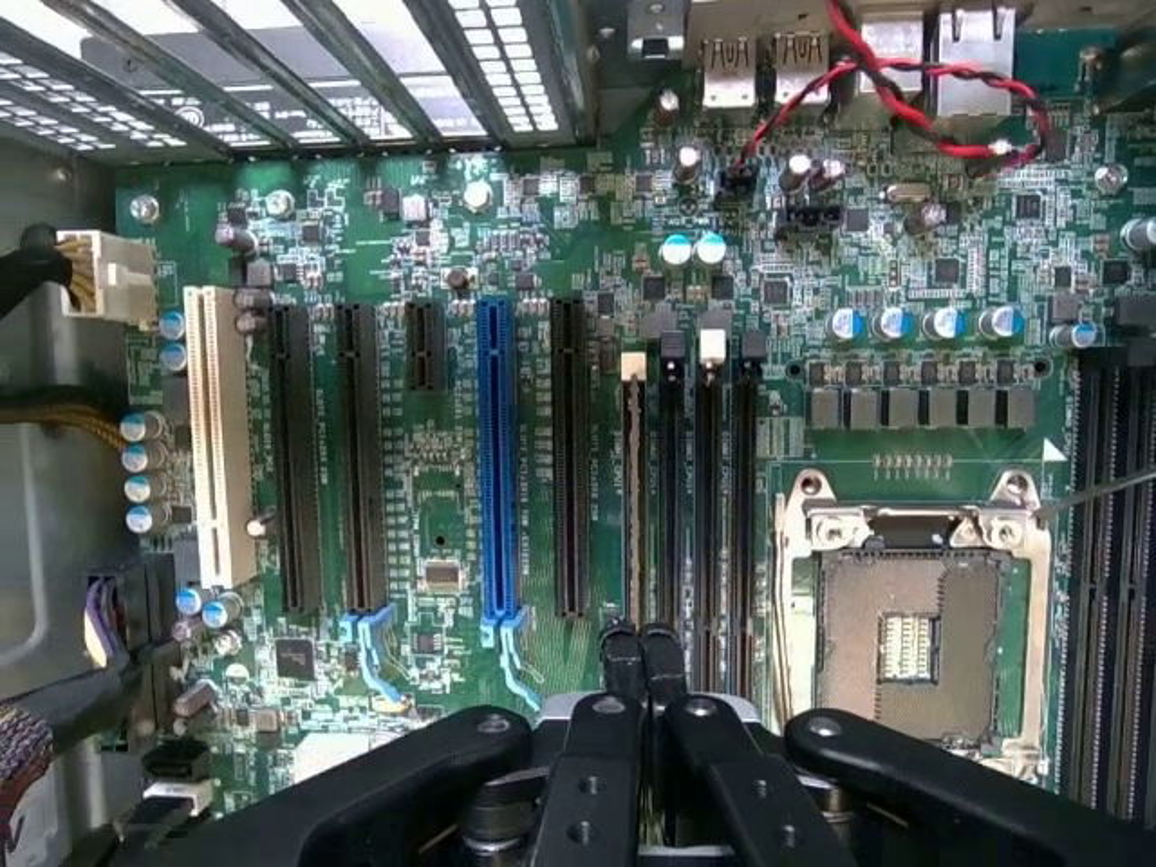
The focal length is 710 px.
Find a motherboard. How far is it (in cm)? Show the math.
Location: (479, 407)
Endpoints: (142, 436), (1077, 410)
Size in the image = sqrt((1077 - 142)^2 + (436 - 410)^2) = 935 px
Real size: about 26.9 cm
Depth = focal length * real size / size in the image = 710 * 26.9 / 935 = 20.4 cm
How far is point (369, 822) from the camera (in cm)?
8.3
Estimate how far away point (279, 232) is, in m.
0.207
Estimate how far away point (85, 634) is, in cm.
18.9
